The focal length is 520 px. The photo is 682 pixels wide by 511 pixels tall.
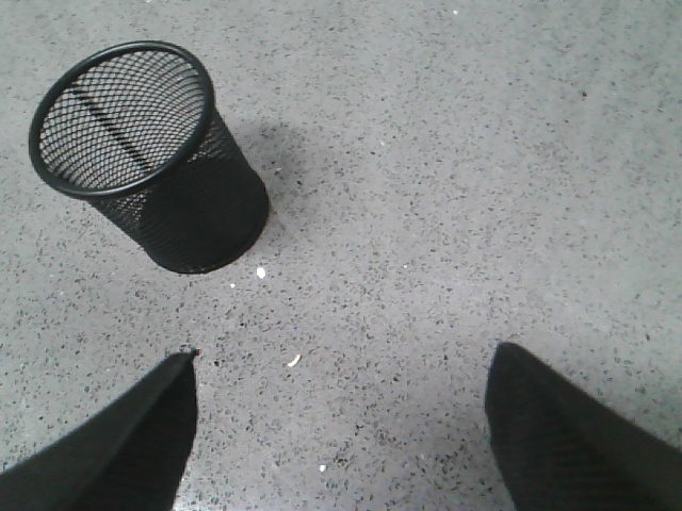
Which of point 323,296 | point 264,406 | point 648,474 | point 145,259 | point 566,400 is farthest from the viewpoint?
point 145,259

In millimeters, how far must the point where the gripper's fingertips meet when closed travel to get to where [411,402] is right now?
151

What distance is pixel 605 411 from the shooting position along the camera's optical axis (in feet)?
0.28

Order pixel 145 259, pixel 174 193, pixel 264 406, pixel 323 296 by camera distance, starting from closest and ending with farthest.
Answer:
pixel 174 193
pixel 264 406
pixel 323 296
pixel 145 259

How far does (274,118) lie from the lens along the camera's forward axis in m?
0.35

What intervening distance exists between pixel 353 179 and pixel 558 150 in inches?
4.78

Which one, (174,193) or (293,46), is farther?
(293,46)

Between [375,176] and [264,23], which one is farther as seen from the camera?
[264,23]

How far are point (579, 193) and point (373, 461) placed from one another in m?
0.18

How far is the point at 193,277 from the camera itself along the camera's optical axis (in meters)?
0.31

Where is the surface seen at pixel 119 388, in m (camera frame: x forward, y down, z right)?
(0.285, 0.078, -0.122)

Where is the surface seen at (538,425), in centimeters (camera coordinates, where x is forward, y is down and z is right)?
(9.0, 3.1, 3.3)

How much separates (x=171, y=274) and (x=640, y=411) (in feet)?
0.84

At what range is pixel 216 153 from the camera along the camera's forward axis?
25.0cm

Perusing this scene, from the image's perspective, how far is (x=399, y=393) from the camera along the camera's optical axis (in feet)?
0.85

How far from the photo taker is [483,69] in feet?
1.12

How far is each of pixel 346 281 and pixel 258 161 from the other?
0.10m

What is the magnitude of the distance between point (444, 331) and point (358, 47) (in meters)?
0.21

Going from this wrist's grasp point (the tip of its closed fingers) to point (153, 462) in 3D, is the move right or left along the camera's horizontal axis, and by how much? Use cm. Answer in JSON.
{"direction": "left", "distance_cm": 3.3}

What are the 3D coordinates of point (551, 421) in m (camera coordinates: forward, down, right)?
(0.085, 0.029, 0.033)

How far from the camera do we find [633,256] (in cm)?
27.2

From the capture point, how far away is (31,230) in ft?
1.12

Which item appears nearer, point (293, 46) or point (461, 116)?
point (461, 116)

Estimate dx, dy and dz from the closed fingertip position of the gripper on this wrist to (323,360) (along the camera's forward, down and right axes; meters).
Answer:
(0.156, 0.029, -0.012)

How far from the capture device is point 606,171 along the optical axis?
295 mm

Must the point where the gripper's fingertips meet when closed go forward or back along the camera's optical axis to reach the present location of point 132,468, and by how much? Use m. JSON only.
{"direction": "back", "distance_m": 0.036}

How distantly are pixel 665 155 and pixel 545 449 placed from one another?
26.5 centimetres
